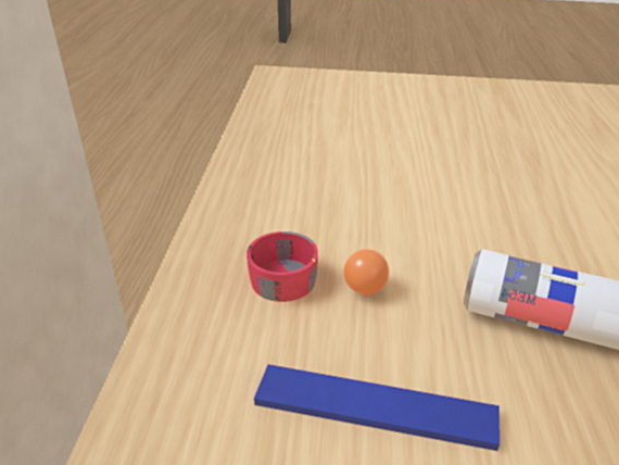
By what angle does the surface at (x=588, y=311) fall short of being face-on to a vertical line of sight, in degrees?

About 57 degrees

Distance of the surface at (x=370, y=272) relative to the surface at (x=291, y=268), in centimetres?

About 8.4 cm

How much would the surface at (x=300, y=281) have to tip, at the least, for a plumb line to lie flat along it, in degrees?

About 3 degrees

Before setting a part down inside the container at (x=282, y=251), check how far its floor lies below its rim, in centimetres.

About 2.9 cm

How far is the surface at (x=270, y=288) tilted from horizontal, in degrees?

About 86 degrees

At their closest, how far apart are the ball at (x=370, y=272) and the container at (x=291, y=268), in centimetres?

About 2.3 cm

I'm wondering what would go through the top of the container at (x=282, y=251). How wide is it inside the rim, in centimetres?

About 5.6 cm

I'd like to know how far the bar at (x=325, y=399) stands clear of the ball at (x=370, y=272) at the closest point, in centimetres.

About 9.0 cm

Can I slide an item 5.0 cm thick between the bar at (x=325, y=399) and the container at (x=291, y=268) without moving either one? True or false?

True

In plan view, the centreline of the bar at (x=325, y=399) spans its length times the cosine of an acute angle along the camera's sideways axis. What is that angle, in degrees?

About 14 degrees

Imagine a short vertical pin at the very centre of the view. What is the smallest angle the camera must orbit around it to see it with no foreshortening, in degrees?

About 36 degrees

